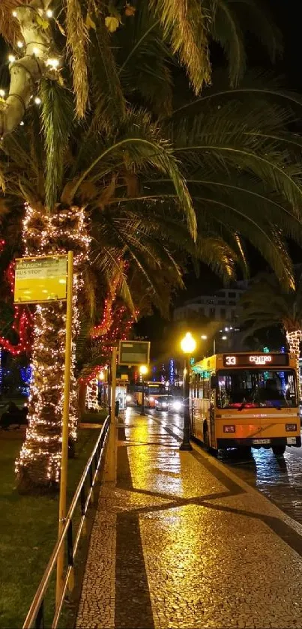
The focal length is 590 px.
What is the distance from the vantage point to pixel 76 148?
10312mm

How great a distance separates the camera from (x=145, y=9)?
836 cm

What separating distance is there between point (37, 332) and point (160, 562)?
4.79 m

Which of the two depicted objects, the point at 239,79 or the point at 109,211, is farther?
the point at 109,211

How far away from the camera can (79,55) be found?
5297 mm

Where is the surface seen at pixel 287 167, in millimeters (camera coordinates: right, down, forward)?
(1892, -2037, 8117)

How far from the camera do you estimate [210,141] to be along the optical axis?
8867 millimetres

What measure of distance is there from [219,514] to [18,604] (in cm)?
420

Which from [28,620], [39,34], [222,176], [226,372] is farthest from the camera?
[226,372]

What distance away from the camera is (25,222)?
32.6 feet

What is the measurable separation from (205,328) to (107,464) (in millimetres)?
60710

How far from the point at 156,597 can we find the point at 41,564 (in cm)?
145

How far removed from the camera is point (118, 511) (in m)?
8.69

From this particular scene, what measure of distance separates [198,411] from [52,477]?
32.9 ft

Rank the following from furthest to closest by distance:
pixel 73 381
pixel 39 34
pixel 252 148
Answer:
pixel 73 381
pixel 252 148
pixel 39 34

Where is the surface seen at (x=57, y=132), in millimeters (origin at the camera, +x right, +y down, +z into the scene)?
(-1140, -2216, 7121)

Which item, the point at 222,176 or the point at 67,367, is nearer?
the point at 67,367

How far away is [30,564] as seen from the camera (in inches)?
235

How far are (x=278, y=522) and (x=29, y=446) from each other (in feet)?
13.5

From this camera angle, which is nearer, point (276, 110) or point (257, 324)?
point (276, 110)

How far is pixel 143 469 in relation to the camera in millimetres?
12898

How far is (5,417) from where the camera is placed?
2144 cm

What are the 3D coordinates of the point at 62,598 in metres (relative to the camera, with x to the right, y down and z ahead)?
(-0.69, 2.21, 4.55)
